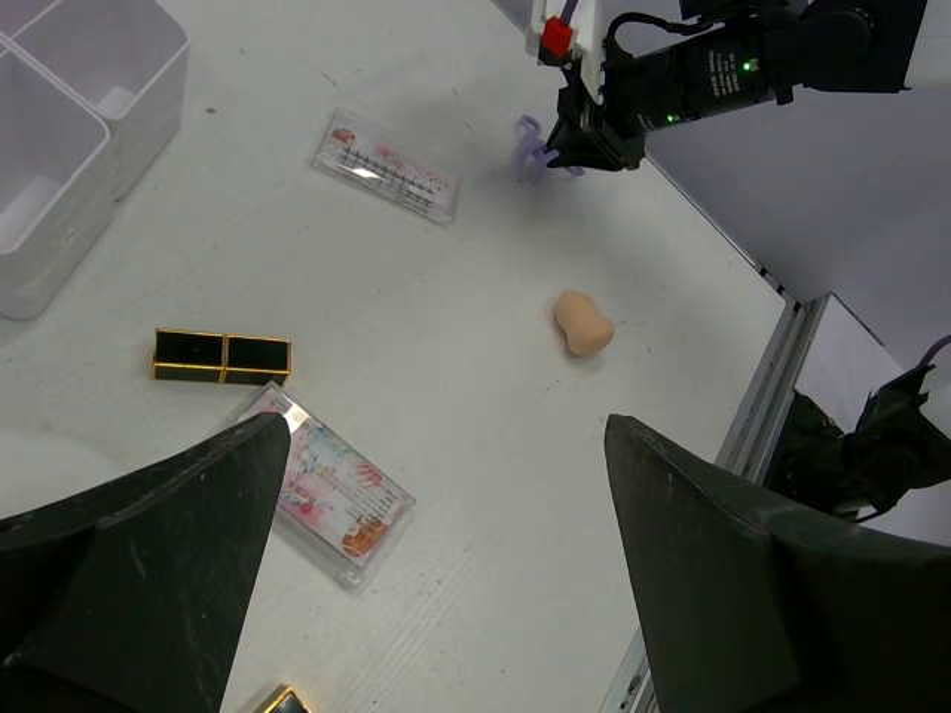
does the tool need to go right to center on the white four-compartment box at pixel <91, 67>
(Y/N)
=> N
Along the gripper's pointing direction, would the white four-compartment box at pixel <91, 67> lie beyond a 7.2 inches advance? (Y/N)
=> Y
